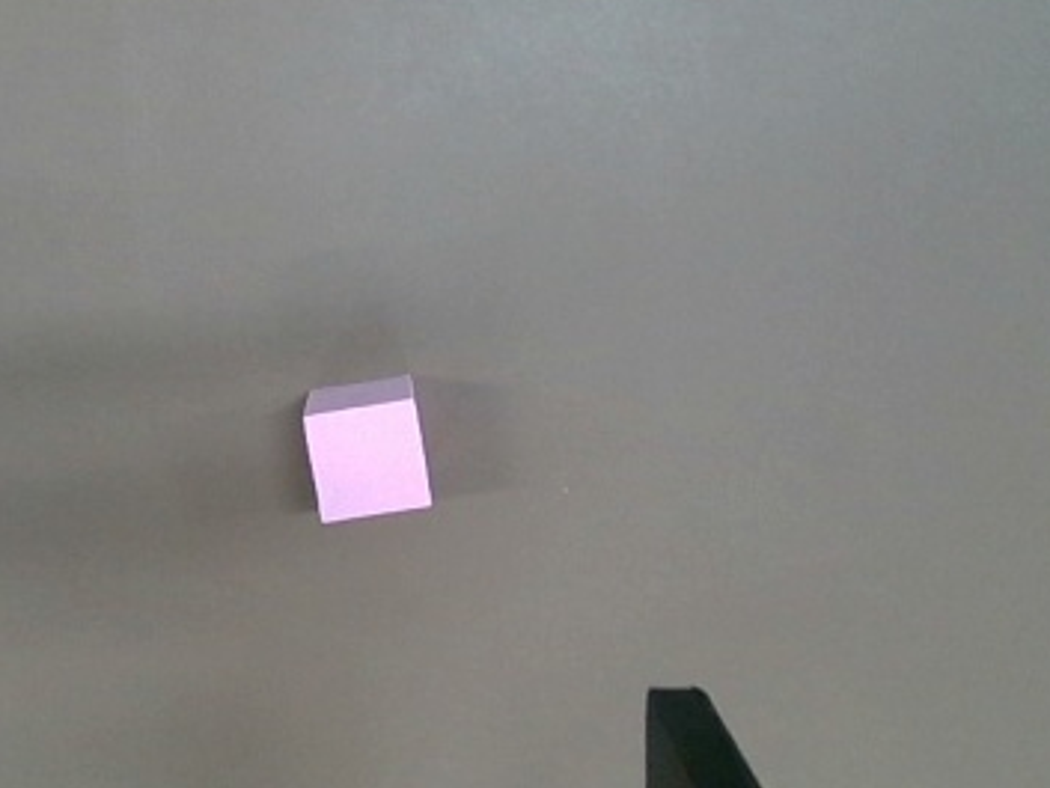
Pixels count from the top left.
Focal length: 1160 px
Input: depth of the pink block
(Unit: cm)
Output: About 61.1 cm
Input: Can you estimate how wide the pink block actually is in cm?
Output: About 6.3 cm
